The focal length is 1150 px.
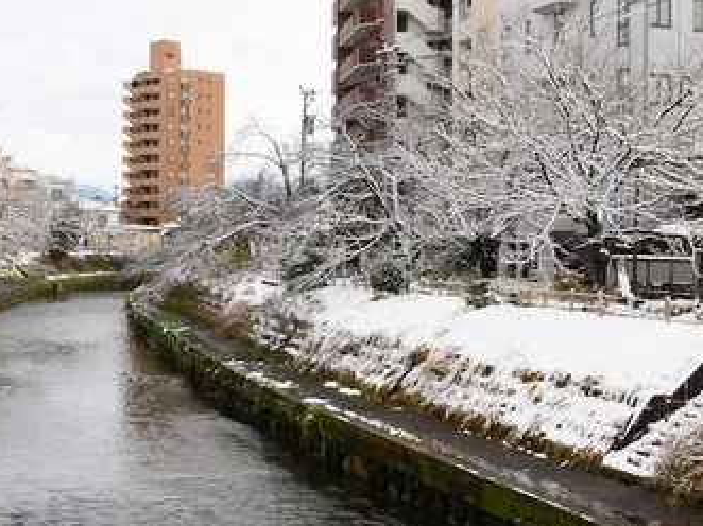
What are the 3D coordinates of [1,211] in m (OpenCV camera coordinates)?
(-19.19, -2.86, 64.28)

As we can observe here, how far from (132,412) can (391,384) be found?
6.16 metres

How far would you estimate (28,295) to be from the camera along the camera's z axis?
57432mm

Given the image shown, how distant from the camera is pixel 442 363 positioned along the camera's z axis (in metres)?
17.9

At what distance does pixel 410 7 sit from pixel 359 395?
107 feet

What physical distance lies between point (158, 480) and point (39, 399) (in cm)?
926

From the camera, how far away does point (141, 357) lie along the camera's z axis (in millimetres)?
33020

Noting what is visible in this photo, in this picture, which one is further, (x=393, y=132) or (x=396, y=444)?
(x=393, y=132)

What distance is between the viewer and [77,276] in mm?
69818

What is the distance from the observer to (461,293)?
75.4 feet

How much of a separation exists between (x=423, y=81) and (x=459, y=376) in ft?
101

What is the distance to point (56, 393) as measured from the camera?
83.4 ft

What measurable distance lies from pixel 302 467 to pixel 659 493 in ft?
22.7

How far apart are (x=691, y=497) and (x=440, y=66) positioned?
3842 cm

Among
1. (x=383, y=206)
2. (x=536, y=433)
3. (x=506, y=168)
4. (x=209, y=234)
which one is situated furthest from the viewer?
(x=209, y=234)

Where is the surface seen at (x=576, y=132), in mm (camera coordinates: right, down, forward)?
(4222, -2450, 21362)

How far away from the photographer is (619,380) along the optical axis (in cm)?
1375

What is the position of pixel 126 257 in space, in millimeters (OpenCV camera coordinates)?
(-15593, -378, 80910)

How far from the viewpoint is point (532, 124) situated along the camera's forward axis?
878 inches

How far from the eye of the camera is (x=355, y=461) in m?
15.7

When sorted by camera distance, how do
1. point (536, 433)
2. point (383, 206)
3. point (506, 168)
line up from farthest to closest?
point (383, 206) > point (506, 168) > point (536, 433)

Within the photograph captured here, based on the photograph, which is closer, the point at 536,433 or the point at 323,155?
the point at 536,433

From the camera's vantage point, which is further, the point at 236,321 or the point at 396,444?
the point at 236,321
